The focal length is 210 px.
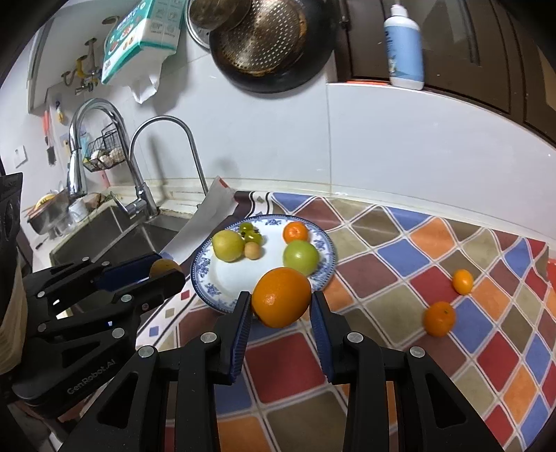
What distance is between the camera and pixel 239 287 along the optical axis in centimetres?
28.5

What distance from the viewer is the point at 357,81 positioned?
0.273 meters

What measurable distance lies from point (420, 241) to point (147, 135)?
0.729 meters

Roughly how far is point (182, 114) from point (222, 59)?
0.646 feet

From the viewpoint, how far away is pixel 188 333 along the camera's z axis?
0.232 metres

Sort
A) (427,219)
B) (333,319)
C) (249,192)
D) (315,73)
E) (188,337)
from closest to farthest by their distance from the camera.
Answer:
(333,319)
(188,337)
(315,73)
(427,219)
(249,192)

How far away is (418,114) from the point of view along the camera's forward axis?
0.235m

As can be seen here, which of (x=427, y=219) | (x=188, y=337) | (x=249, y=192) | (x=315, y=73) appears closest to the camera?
(x=188, y=337)

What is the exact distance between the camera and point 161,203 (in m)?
0.579

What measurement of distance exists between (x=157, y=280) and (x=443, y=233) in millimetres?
394

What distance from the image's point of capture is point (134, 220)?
0.549 metres

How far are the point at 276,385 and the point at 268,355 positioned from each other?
0.036 m

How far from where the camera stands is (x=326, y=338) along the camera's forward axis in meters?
0.080

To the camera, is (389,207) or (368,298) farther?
(389,207)

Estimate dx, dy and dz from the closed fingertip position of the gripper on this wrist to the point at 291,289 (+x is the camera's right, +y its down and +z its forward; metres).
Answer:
(0.004, -0.011, -0.023)

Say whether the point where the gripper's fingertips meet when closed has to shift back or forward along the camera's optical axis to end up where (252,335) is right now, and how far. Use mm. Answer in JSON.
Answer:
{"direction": "forward", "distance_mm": 98}

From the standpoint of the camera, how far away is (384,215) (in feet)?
1.083

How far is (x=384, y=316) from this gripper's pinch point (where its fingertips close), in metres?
0.163

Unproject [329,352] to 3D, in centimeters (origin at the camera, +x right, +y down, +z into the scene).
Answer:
(1.9, 4.3, 7.2)

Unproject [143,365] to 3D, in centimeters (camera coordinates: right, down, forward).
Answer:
(-5.0, 4.5, 5.5)

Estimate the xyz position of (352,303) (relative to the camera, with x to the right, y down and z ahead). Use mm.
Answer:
(87, 79, 246)

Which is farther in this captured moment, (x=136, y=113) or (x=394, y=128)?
(x=136, y=113)

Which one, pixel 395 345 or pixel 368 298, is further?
pixel 368 298

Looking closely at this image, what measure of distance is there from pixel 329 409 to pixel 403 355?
13.9 cm

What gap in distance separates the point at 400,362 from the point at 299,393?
0.148m

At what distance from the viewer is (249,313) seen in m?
0.108

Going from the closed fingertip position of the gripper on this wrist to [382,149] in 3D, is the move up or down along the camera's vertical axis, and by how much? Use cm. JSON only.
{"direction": "up", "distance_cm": 18.2}
